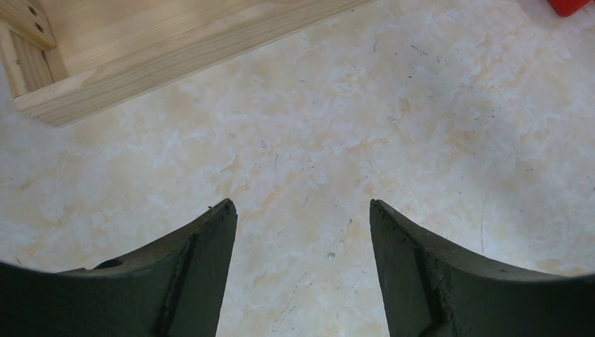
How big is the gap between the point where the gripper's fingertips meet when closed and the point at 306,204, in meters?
0.191

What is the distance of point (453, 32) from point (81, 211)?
49.3 centimetres

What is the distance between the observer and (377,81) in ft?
1.211

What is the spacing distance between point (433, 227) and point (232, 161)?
237 mm

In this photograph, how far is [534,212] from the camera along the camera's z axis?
1.120 feet

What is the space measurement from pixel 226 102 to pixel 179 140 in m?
0.070

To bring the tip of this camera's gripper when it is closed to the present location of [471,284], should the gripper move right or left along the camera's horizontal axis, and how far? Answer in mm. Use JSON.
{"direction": "right", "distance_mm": 34}

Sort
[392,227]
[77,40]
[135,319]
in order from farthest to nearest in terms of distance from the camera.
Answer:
[77,40] → [392,227] → [135,319]

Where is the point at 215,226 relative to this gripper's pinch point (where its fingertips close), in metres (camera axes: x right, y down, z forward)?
(-0.033, 0.002, -0.035)

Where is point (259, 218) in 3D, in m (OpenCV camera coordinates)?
(-0.047, 0.055, 0.335)

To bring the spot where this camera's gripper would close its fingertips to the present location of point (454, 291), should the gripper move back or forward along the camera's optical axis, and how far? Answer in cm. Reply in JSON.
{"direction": "back", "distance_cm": 8.2}

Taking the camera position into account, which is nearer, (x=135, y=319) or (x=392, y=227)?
(x=135, y=319)

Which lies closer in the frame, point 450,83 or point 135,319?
point 135,319

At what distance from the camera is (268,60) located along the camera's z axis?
1.218ft

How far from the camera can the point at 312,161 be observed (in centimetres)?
34.8

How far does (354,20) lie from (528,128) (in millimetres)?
250

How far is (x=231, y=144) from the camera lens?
351 millimetres

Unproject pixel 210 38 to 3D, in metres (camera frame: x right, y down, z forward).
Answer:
(-0.099, -0.139, 0.324)

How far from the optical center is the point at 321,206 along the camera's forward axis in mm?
339

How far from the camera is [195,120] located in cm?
35.5

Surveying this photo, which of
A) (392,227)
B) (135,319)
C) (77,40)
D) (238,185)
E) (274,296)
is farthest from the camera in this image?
(77,40)

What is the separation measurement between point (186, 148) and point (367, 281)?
0.821ft

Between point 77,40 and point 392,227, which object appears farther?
point 77,40

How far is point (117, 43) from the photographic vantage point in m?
0.366

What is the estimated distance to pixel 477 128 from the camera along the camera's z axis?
36.0 cm

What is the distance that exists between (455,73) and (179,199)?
36.2 centimetres

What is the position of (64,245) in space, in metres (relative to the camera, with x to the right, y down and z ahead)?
(-0.258, 0.083, 0.326)
